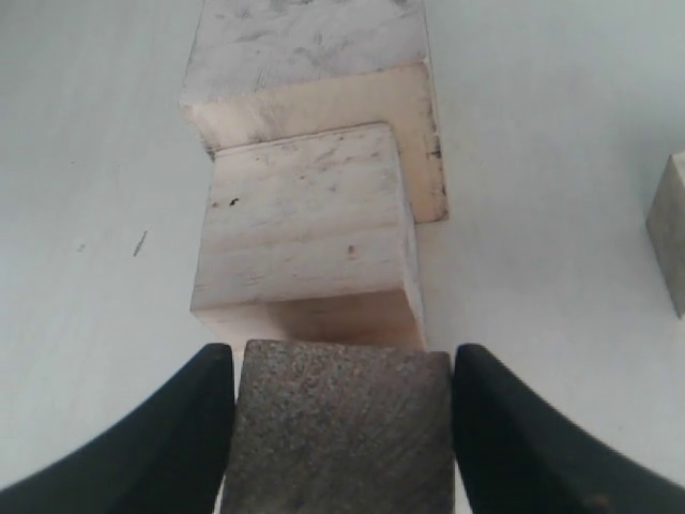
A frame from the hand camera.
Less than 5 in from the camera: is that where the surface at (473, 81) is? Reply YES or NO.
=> NO.
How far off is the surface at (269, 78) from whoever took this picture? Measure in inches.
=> 5.9 in.
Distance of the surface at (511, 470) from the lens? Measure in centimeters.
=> 8.1 cm.
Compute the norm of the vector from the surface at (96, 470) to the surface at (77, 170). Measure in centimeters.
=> 25.1 cm.
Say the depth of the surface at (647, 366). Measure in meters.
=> 0.160 m.
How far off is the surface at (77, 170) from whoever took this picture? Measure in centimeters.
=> 28.6 cm.
